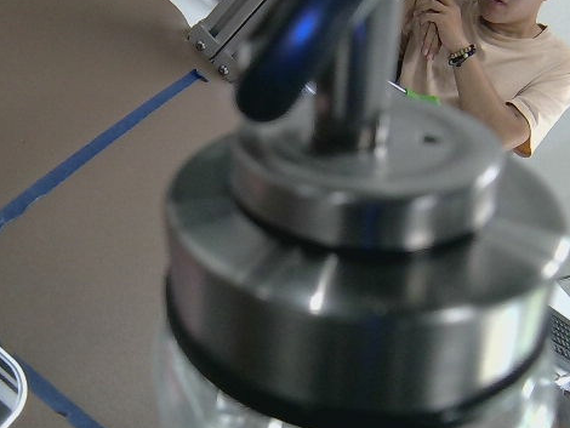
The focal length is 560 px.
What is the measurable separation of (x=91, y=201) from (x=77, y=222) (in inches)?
0.88

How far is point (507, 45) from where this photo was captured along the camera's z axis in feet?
4.663

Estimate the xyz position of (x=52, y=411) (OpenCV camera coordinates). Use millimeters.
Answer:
(-119, 101, 283)

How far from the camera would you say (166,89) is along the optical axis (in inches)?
19.92

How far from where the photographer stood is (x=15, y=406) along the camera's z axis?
0.252 metres

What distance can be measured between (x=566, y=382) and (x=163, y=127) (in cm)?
88.3

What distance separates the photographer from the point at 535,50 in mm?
1409

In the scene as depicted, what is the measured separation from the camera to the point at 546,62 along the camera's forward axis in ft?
4.610

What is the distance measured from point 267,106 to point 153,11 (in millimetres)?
445

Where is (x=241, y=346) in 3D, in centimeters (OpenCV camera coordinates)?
(-2.0, 6.1, 25.6)

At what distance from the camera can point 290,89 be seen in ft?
0.528

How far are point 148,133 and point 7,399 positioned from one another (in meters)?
0.253

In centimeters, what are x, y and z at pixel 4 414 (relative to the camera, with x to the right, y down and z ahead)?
(-12.6, 9.0, 24.7)

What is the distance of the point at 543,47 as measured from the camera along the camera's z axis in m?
1.409

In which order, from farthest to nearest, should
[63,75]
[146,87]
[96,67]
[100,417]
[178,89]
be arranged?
[178,89] → [146,87] → [96,67] → [63,75] → [100,417]

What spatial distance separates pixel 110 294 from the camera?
0.347 m

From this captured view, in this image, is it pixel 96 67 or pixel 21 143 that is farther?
pixel 96 67

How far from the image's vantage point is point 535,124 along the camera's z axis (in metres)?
1.342

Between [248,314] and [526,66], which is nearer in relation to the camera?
[248,314]

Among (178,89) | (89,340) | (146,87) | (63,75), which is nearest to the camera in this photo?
(89,340)

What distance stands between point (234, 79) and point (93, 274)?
0.980 ft

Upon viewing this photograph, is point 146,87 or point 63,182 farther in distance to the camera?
point 146,87

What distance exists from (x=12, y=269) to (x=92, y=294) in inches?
1.91
